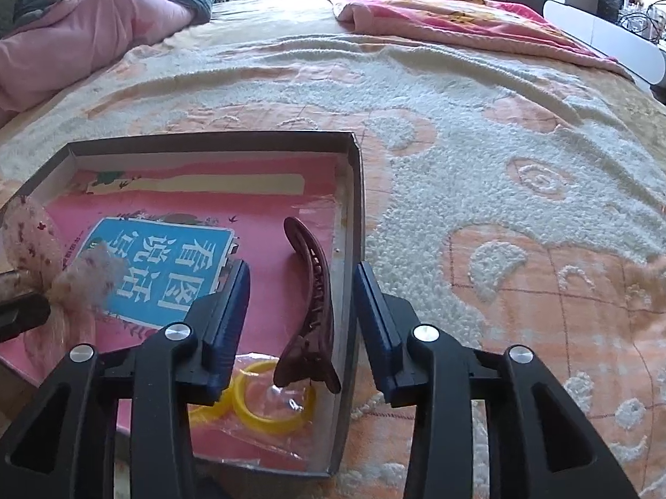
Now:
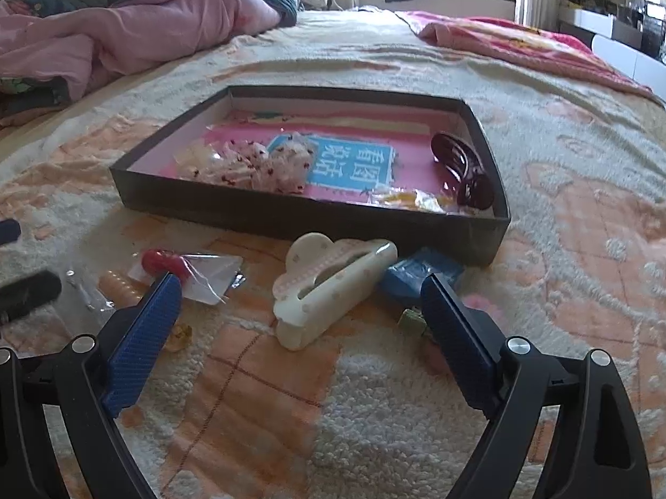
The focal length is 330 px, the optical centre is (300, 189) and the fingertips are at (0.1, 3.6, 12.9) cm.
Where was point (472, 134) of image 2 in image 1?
[355, 196]
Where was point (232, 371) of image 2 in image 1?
out of view
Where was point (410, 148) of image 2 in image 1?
[258, 229]
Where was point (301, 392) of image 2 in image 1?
out of view
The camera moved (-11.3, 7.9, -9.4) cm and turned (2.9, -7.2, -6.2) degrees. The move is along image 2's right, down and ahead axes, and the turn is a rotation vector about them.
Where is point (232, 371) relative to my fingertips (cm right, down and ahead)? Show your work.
In image 1: out of view, so can't triangulate
Depth by eye ≈ 13.8 cm
Right of the camera ≈ -3.3 cm
Down from the camera ≈ 8.7 cm
From the fingertips = (right, down, depth) - fingertips = (-3.3, 8.7, 13.8) - (0.1, 3.6, 12.9) = (-3.4, 5.1, 0.9) cm
Between the fingers? no
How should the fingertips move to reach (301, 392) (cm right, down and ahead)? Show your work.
In image 1: out of view, so can't triangulate
Depth by eye ≈ 12.7 cm
Right of the camera ≈ 0.1 cm
Down from the camera ≈ 9.1 cm
From the fingertips = (right, down, depth) - fingertips = (0.1, 9.1, 12.7) - (0.1, 3.6, 12.9) = (0.0, 5.5, -0.2) cm
Between the fingers? no
